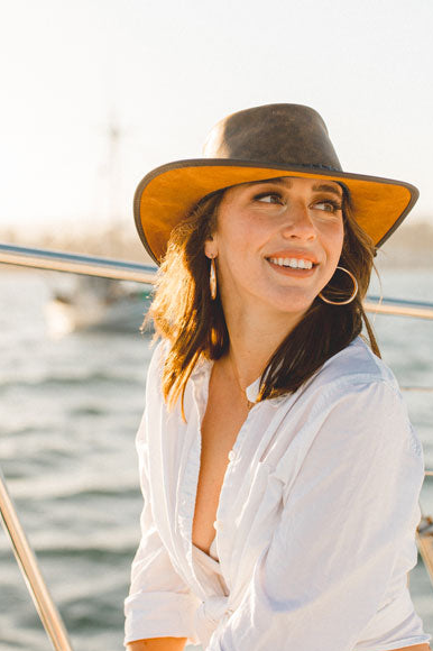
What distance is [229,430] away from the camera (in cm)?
159

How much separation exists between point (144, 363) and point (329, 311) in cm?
2848

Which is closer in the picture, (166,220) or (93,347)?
(166,220)

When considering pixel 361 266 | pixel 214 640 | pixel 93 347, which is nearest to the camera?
pixel 214 640

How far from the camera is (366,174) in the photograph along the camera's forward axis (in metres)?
1.46

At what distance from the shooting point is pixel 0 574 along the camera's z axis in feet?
31.2

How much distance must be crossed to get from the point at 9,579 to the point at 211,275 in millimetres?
7966

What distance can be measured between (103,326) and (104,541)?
79.5 ft

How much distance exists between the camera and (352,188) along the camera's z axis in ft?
5.13

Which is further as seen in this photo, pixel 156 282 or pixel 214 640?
pixel 156 282

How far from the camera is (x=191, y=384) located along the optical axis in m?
1.66

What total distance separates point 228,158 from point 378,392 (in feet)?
1.20

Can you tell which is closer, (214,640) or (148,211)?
(214,640)

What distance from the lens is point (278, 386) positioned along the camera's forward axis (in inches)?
57.7

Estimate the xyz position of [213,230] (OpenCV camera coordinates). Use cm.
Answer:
(0, -13, 161)

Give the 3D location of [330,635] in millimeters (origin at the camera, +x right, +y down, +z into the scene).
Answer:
(127, 346, 1287)

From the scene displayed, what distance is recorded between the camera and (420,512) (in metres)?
1.60

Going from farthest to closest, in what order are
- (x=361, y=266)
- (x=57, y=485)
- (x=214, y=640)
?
(x=57, y=485)
(x=361, y=266)
(x=214, y=640)

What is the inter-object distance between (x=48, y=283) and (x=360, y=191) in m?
35.4

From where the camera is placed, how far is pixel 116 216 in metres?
33.6

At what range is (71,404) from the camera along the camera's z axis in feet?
69.1

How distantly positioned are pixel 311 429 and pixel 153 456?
14.0 inches

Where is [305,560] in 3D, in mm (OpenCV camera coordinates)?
(100, 264, 1292)
